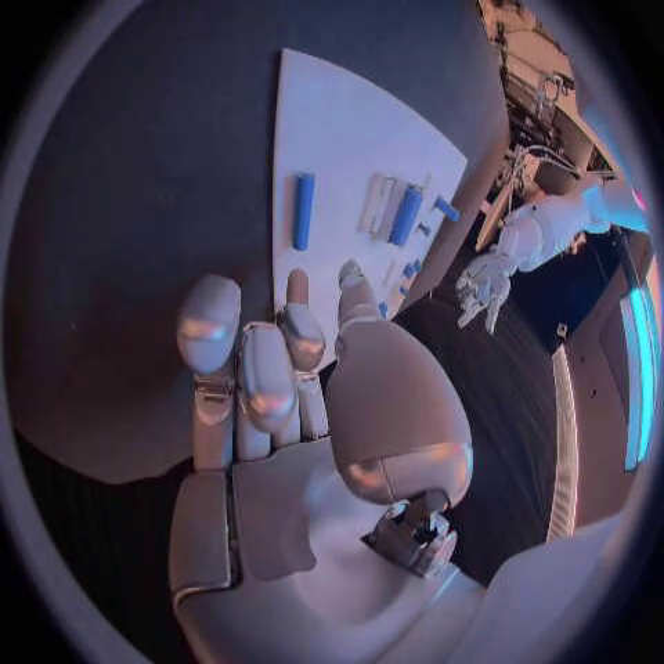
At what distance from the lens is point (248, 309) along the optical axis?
17.4 centimetres

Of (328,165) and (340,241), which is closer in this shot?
(328,165)

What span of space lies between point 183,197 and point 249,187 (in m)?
0.045

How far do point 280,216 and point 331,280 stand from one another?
0.343 feet

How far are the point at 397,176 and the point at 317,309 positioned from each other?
0.555 ft

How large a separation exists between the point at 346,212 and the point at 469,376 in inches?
48.52

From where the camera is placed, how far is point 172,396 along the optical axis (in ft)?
0.540

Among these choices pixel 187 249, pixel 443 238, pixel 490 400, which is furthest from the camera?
pixel 490 400

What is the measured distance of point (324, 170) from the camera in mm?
132

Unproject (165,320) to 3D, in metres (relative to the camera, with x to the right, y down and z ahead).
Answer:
(-0.134, -0.007, 0.118)

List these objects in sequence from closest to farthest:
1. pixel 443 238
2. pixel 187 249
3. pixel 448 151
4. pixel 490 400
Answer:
1. pixel 187 249
2. pixel 448 151
3. pixel 443 238
4. pixel 490 400

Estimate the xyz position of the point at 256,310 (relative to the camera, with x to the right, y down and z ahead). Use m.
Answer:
(-0.073, -0.016, 0.182)

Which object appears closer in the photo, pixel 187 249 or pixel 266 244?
pixel 187 249

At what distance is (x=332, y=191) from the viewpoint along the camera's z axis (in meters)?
0.150

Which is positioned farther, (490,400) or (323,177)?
(490,400)

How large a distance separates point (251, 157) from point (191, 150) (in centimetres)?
3.9

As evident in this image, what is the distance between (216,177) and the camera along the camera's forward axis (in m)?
0.089

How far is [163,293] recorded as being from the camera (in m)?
0.107

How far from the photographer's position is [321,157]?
122 millimetres

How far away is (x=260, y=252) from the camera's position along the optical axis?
146mm

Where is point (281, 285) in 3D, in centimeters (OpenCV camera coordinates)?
(-4.6, -3.6, 18.0)

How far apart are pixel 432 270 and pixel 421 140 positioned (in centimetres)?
43.3

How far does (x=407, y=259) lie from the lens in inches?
13.21
